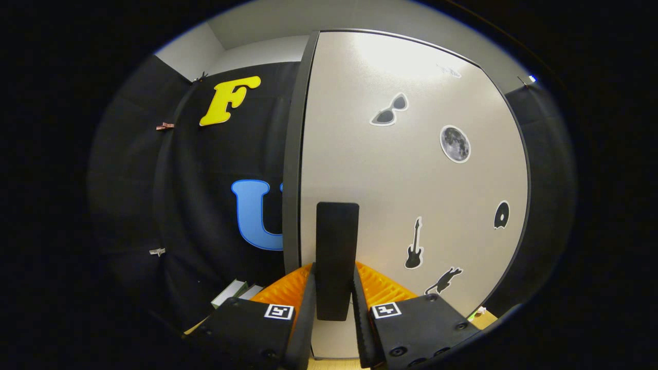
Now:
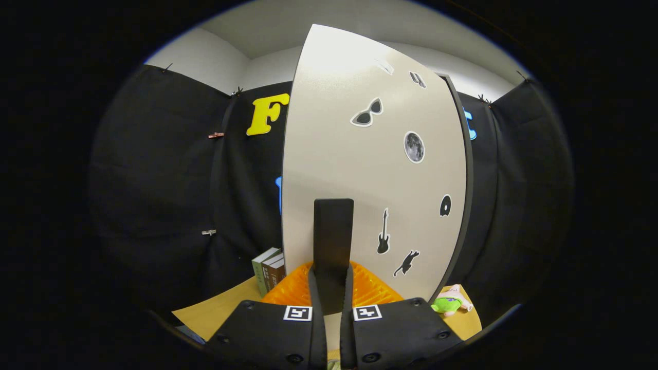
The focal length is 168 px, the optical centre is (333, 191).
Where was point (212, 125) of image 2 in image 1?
[162, 115]
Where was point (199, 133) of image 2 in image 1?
[147, 124]
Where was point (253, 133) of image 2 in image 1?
[208, 123]
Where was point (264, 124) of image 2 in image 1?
[223, 111]
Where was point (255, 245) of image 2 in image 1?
[215, 271]
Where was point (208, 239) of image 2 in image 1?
[158, 260]
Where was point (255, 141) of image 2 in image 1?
[210, 134]
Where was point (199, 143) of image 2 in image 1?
[144, 136]
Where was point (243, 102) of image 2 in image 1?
[204, 87]
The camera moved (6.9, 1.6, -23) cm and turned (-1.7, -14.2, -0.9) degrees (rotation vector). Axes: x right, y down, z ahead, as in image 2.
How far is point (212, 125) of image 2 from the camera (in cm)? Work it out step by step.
Same point in image 1: (162, 115)
Lens distortion: too large to triangulate
Depth ≈ 82.4 cm
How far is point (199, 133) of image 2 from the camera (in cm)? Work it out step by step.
Same point in image 1: (147, 124)
Lens distortion: too large to triangulate
Depth ≈ 74.5 cm
